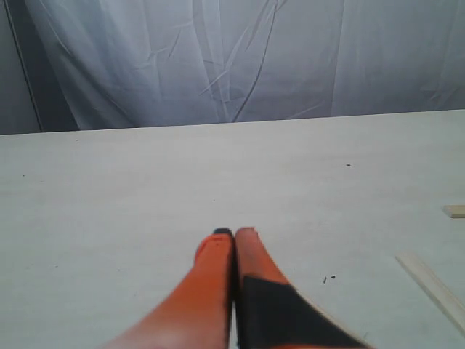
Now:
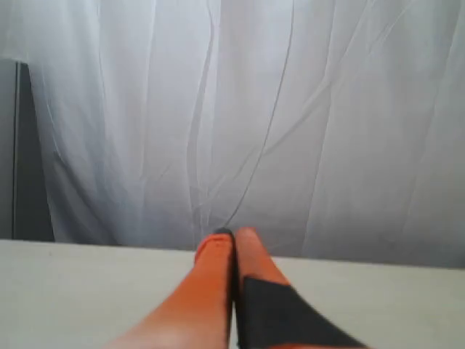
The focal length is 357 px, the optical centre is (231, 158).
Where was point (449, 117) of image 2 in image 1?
out of view
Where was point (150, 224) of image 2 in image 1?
[170, 105]
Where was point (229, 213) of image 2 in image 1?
[249, 83]
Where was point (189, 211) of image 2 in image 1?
[208, 87]
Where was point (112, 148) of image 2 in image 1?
[113, 26]
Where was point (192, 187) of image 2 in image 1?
[206, 59]
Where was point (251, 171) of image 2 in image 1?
[267, 32]
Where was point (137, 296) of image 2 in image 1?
[166, 163]
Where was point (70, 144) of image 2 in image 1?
[68, 28]
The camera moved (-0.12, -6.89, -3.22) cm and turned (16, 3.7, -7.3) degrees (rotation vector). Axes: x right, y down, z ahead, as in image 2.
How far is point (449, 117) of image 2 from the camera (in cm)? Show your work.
In image 1: out of view, so can't triangulate
Estimated depth ≈ 82.8 cm
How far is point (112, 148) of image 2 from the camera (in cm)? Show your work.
In image 1: (113, 26)
Lens distortion: small
Corrected for the turn = (113, 26) rotated by (-16, -3.7, 7.3) degrees = (106, 115)
Disparity in y = 115 − 148 = -33 px
Pixels from centre = 115 − 158 = -43 px
Depth = (focal length × move down − pixels from centre × move ahead) ÷ disparity = (357 × (-6.89) − (-43) × (-3.22)) ÷ (-33) = (-2459.73 − 138.46) ÷ (-33) = -2598.19 ÷ (-33) = 78.7 cm
